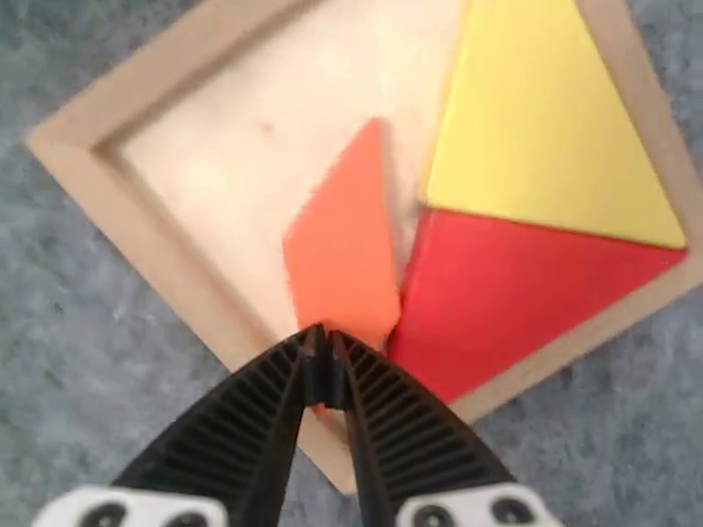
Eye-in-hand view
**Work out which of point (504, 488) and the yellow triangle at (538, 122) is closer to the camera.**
point (504, 488)

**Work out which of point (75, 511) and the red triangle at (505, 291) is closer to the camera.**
point (75, 511)

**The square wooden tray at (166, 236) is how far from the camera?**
~11.6 cm

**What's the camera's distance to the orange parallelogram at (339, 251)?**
~12.3 cm

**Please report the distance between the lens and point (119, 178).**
~11.2 cm

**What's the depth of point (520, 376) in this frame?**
~13.2 cm

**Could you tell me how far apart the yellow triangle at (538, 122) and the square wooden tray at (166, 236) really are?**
~8.9 cm

